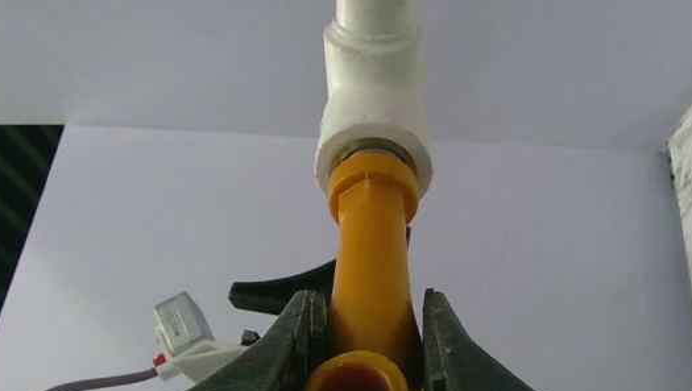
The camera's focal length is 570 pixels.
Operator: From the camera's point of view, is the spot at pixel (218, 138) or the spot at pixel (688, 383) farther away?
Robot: The spot at pixel (218, 138).
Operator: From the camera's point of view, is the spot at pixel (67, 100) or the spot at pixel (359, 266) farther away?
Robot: The spot at pixel (67, 100).
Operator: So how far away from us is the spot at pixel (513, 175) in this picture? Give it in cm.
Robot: About 85.6 cm.
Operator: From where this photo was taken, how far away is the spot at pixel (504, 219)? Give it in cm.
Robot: About 81.9 cm.
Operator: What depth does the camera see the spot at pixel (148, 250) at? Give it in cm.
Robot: About 84.8 cm.
